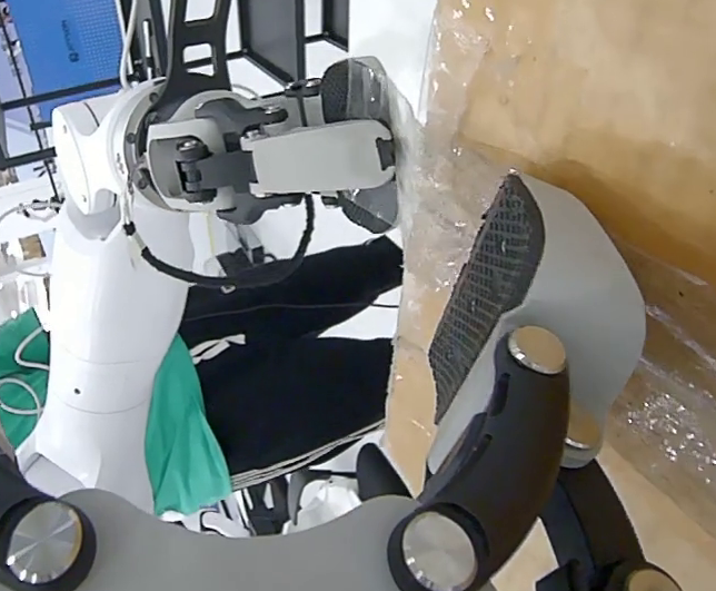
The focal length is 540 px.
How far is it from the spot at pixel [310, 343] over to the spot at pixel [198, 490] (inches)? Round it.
11 inches

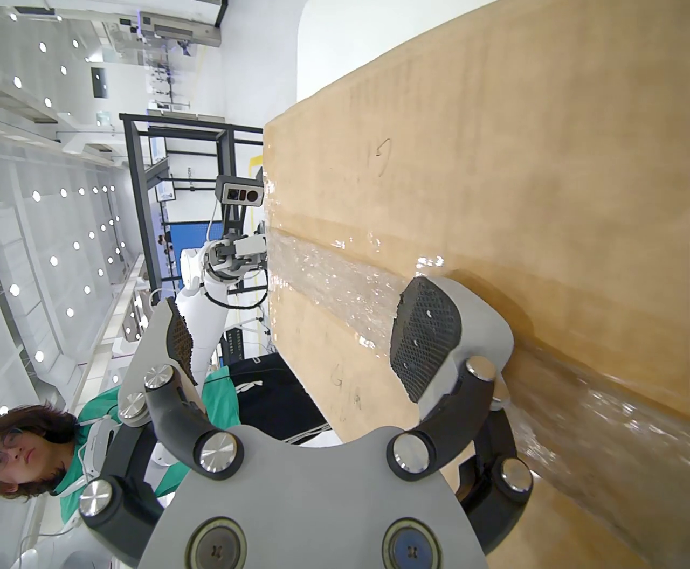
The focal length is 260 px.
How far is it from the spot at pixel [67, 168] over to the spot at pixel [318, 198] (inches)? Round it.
262 inches

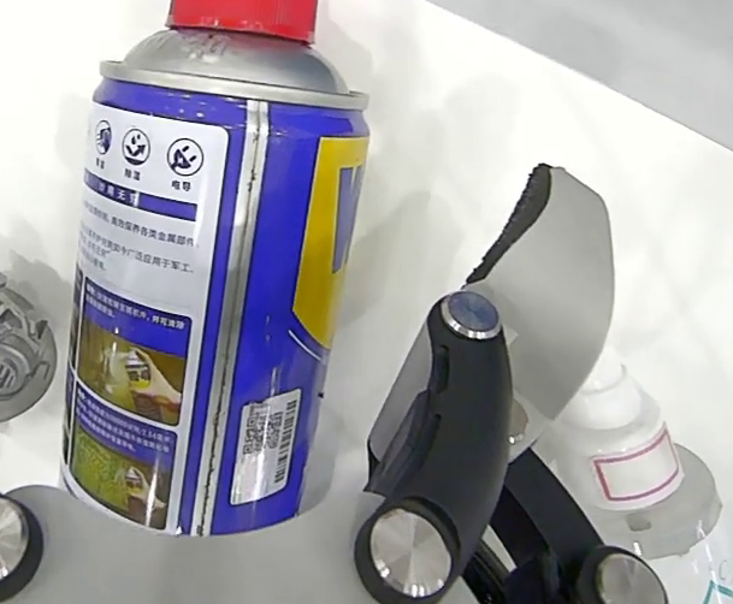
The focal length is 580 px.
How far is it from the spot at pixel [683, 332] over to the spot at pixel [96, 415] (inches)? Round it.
6 inches

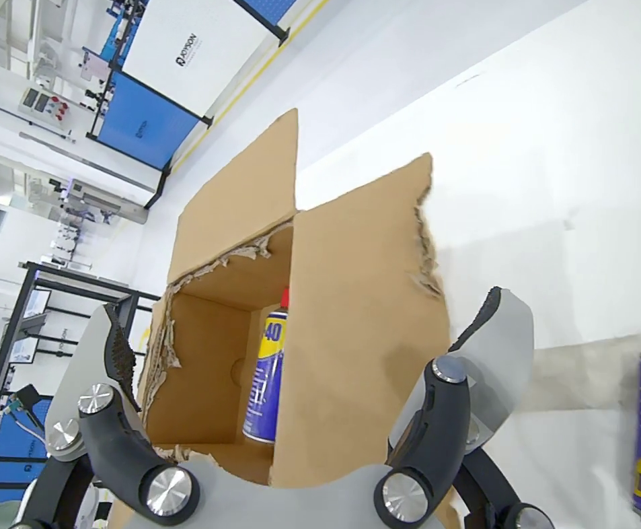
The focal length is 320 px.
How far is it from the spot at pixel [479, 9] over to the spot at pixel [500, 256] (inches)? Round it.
61 inches

